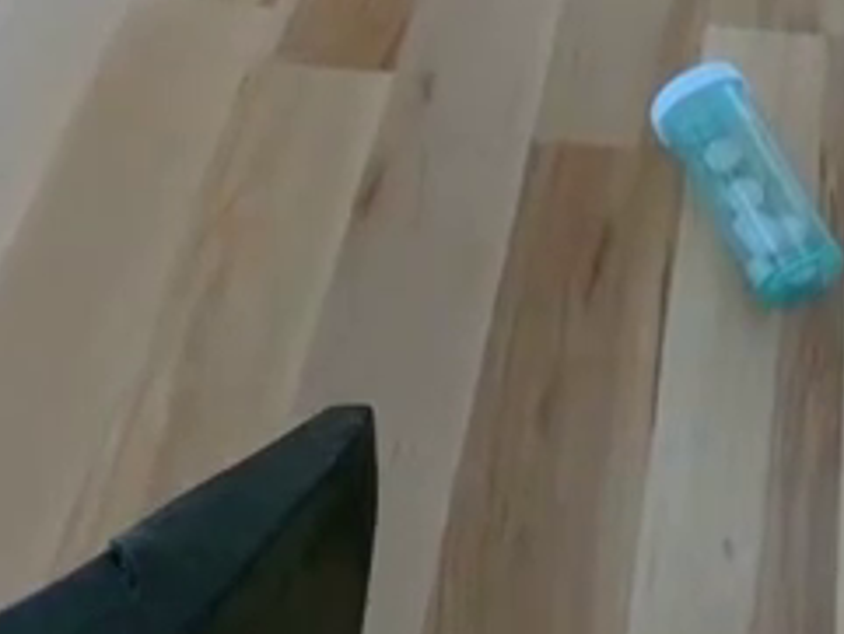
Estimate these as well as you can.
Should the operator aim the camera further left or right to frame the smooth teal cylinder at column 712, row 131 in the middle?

Right.

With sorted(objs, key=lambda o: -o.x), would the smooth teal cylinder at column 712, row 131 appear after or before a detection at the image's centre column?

Before.

